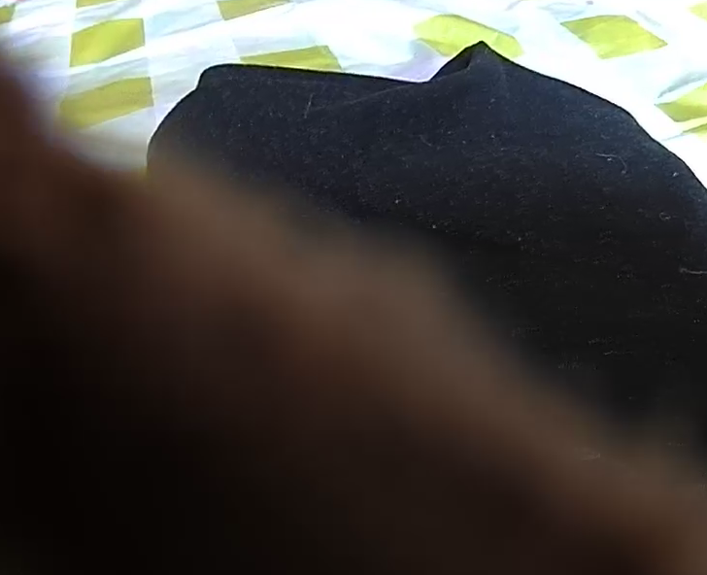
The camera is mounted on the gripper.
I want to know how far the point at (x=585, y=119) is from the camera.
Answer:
10.7 inches
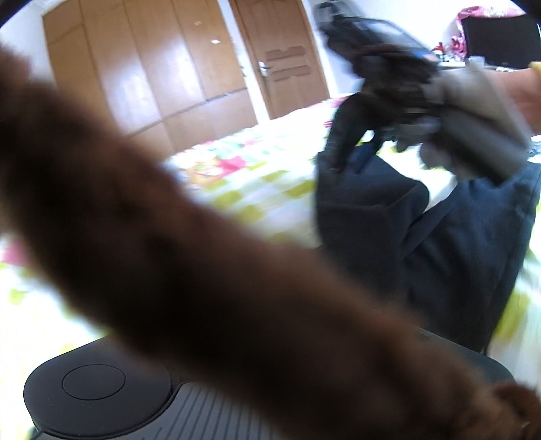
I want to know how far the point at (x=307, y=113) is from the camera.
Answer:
42.5 inches
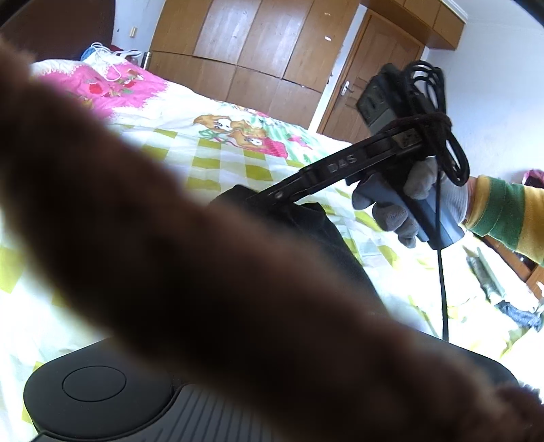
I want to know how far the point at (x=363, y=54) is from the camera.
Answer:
93.4 inches
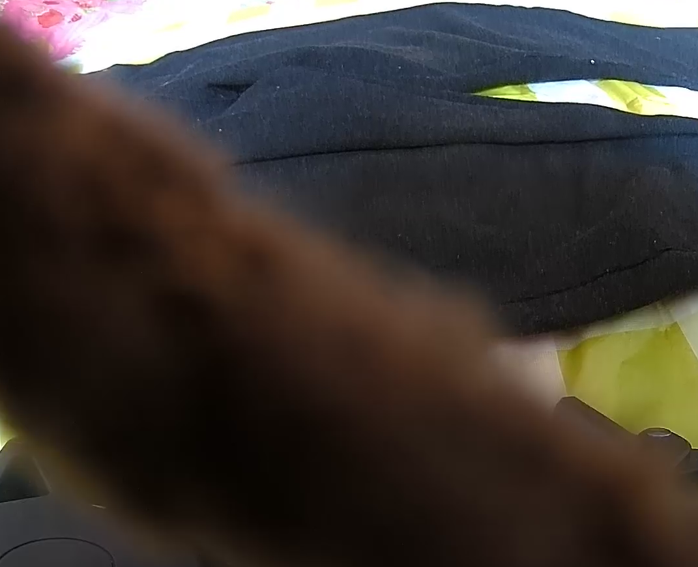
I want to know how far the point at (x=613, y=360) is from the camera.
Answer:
6.3 inches
